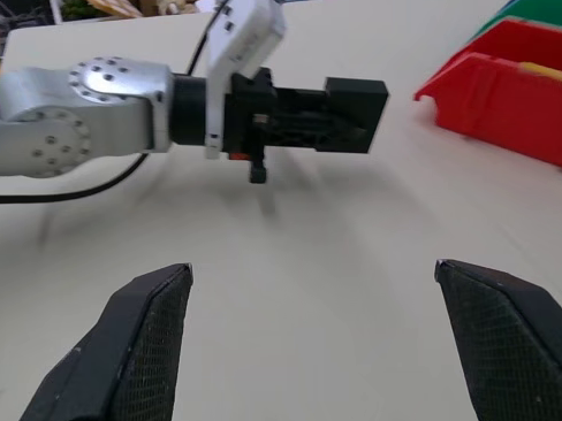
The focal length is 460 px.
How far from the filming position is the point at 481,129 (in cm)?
43.6

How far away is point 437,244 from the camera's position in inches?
12.95

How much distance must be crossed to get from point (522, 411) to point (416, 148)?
376 mm

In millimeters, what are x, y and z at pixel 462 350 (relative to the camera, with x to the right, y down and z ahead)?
(37, 29, 92)

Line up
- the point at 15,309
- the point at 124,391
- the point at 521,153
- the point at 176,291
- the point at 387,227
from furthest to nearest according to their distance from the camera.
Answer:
1. the point at 521,153
2. the point at 387,227
3. the point at 15,309
4. the point at 176,291
5. the point at 124,391

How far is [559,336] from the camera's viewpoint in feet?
0.219

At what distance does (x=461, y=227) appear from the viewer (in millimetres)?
346

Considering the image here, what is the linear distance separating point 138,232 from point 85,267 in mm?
43

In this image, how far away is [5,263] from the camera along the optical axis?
294 millimetres

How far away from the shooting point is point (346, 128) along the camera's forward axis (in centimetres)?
33.3

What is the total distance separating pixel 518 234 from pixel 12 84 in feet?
1.187

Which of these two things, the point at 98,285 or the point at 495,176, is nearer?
the point at 98,285

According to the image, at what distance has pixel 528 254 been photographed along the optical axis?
0.328 meters

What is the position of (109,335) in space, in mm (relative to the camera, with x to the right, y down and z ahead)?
(-26, 19, 67)

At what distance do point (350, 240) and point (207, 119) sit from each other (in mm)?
130

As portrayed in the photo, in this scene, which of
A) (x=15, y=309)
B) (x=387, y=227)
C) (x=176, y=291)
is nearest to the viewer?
(x=176, y=291)

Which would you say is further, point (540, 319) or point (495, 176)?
point (495, 176)

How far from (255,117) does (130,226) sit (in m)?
0.118

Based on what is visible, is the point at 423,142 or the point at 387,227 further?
the point at 423,142

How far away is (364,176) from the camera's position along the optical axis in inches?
15.08

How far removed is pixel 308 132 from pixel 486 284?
9.80 inches

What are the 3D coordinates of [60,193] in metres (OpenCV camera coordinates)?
(-0.171, -0.013, 0.348)

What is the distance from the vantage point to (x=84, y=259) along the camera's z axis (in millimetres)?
300
